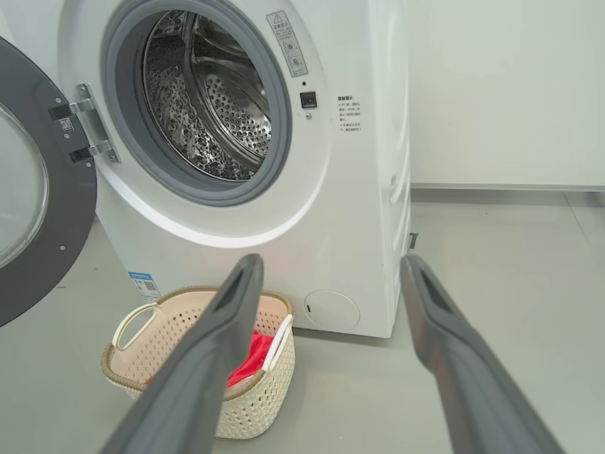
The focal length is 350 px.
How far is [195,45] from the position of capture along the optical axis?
69.2 cm

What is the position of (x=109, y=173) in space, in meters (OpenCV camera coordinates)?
(-0.364, -0.100, 0.678)

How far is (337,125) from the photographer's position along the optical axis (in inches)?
18.94

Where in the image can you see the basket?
[135,376]

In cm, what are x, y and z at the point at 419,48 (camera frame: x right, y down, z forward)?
(31.1, -47.7, 95.8)

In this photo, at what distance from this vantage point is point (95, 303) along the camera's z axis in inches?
38.95

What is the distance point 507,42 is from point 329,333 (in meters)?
0.838

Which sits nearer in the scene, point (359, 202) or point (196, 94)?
point (359, 202)

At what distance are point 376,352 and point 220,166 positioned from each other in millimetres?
482

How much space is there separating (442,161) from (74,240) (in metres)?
0.971

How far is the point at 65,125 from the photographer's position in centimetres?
59.0

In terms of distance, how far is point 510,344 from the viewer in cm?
63.3

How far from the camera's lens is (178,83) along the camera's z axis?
68.0cm

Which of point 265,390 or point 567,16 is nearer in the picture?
point 265,390

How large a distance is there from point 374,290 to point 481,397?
554mm

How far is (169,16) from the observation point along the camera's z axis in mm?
627

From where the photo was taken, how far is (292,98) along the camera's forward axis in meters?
0.503

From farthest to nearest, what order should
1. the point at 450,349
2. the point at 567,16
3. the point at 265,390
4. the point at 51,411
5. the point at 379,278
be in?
the point at 567,16
the point at 51,411
the point at 379,278
the point at 265,390
the point at 450,349
